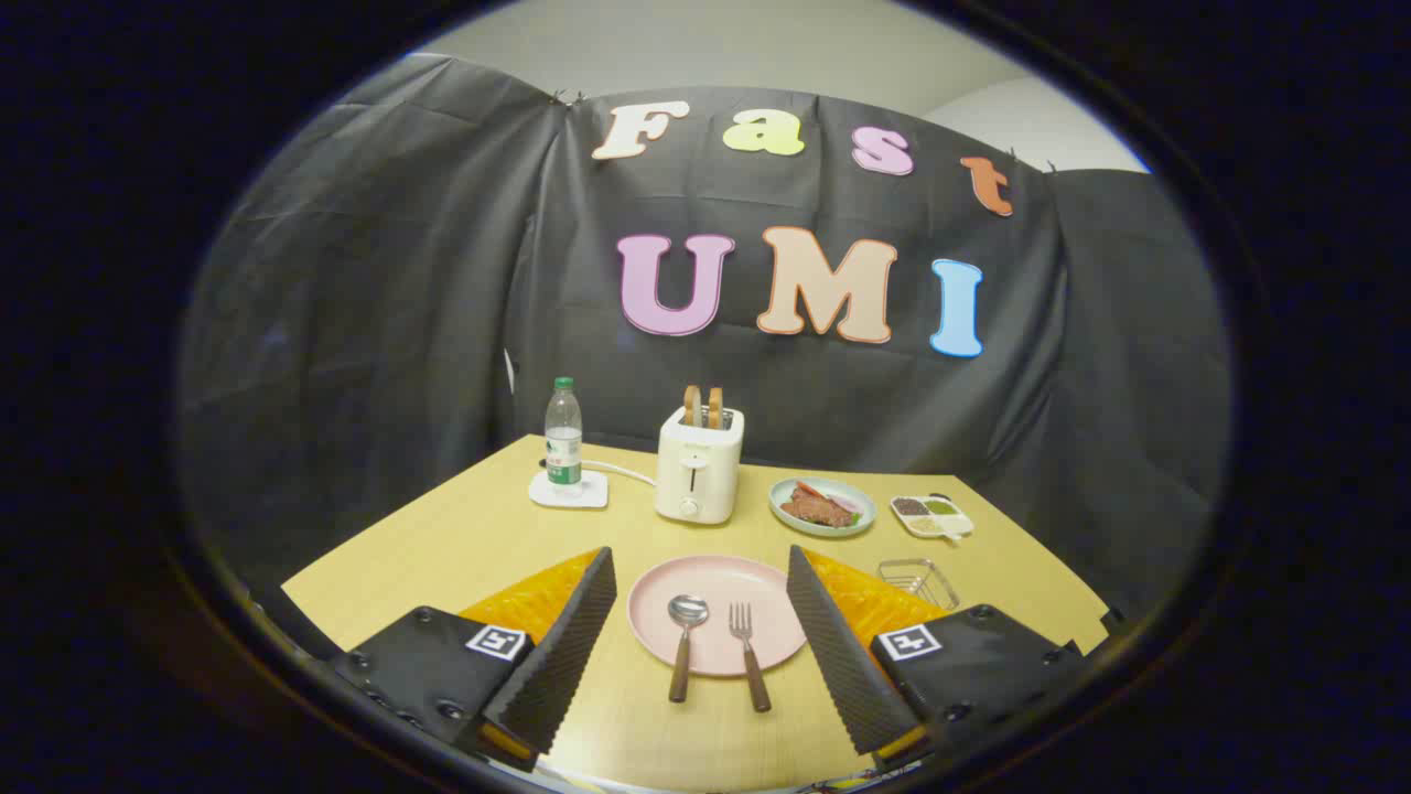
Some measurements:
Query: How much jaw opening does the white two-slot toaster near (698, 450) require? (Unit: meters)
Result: 0.117 meters
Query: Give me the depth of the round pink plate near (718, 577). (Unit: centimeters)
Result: 40.7 centimeters
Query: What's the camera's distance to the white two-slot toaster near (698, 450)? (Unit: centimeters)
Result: 50.8 centimeters
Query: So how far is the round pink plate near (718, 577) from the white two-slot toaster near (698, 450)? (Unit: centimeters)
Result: 20.3 centimeters
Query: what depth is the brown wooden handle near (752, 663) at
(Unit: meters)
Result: 0.251 meters
